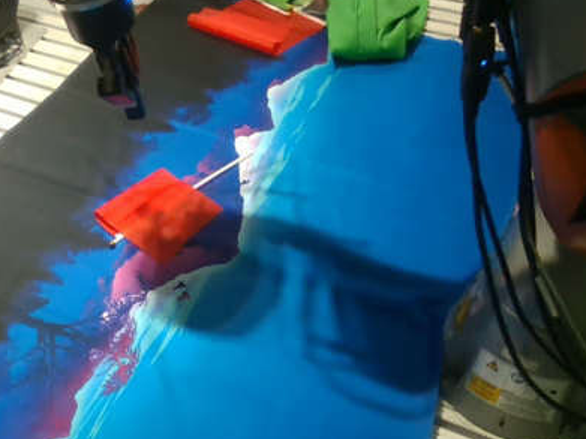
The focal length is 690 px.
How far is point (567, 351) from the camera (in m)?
0.654
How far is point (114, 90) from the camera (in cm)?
73.0
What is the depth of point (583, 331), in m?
0.642
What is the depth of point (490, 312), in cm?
70.0
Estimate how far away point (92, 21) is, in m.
0.694
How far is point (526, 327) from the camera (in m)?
0.665
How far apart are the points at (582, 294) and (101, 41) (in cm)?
53.2
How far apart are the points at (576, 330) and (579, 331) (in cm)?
0.3
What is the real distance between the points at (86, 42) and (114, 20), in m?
0.041
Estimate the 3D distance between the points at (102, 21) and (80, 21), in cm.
2.3
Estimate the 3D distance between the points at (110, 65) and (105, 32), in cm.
3.8
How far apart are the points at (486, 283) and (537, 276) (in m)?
0.056
